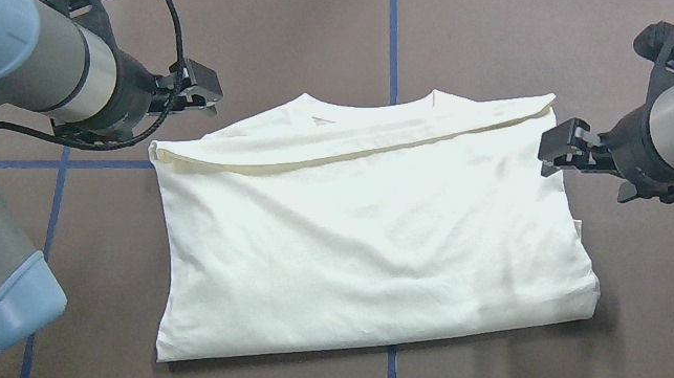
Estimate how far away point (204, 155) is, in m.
0.868
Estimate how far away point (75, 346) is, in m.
0.816
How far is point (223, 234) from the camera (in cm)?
83.3
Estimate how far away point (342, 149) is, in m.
0.889
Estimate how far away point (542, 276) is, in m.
0.827
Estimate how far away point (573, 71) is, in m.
0.945
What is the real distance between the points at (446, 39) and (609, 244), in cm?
34.8
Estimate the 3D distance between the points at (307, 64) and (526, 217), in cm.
34.9
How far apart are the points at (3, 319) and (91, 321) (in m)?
0.335
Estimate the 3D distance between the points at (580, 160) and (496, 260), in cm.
18.0
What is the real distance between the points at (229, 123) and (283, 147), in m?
0.088
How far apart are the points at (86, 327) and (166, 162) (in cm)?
20.9
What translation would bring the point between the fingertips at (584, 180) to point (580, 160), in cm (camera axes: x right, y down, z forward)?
-2.1, -1.2, -7.3
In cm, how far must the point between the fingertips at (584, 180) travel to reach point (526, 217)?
9.5
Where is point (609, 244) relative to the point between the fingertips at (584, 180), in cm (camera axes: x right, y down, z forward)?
5.0, 6.7, 8.6
